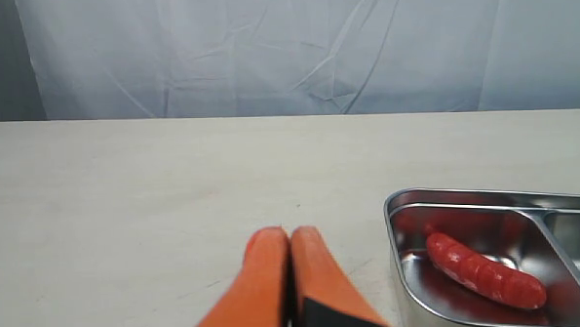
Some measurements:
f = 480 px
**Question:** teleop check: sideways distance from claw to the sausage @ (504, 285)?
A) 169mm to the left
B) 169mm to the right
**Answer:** B)

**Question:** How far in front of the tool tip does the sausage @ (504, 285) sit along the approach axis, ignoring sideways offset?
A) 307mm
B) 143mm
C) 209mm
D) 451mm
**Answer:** C)

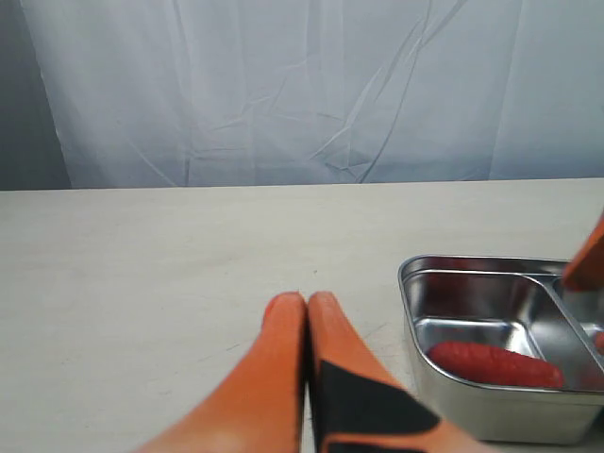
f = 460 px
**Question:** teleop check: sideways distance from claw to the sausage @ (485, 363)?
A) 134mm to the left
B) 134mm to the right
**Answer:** B)

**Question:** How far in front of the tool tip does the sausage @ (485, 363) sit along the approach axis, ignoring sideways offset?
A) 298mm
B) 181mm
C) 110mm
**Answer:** B)

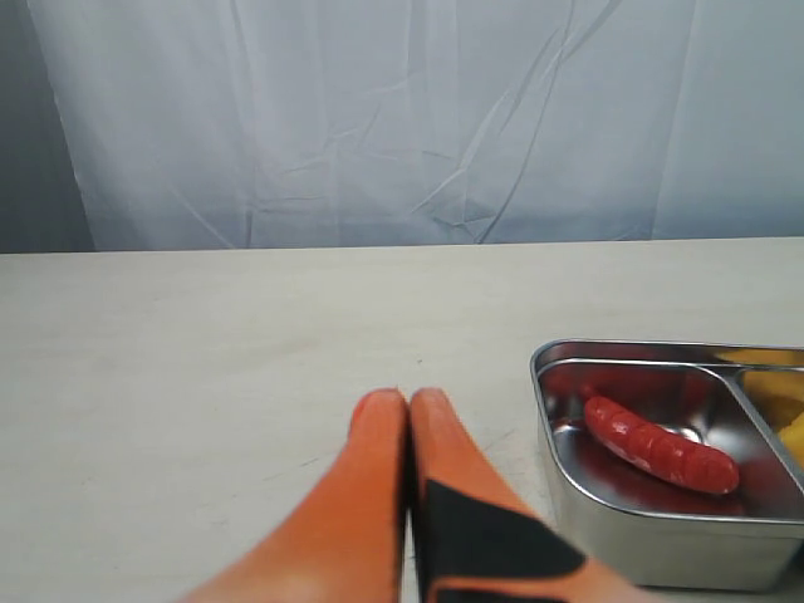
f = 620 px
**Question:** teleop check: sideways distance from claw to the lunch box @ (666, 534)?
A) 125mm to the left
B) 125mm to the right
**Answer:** B)

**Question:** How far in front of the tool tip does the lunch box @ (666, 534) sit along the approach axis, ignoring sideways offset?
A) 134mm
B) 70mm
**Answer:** A)

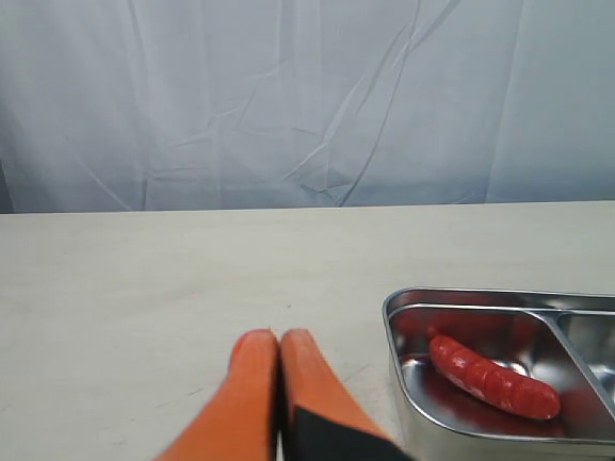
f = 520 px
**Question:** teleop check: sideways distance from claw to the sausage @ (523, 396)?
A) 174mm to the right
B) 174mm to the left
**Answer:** A)

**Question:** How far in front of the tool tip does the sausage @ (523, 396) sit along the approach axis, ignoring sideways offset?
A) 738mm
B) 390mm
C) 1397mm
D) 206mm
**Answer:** D)

